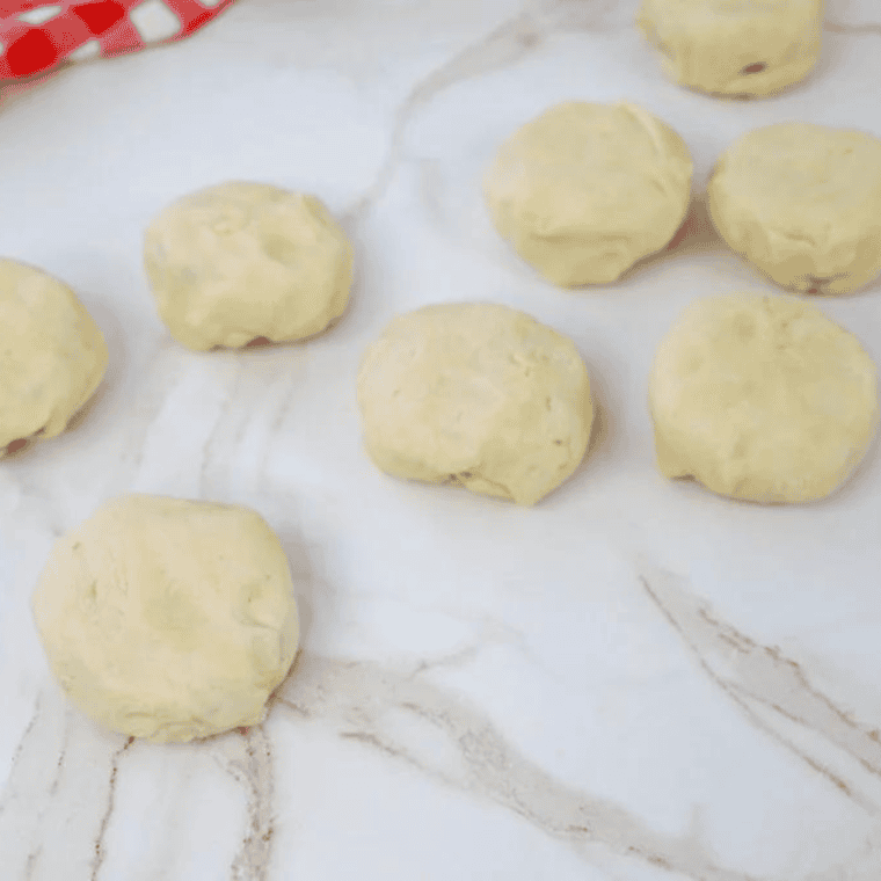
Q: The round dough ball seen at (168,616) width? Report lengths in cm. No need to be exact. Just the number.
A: 7
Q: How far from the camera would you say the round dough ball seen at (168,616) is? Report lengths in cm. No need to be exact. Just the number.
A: 40
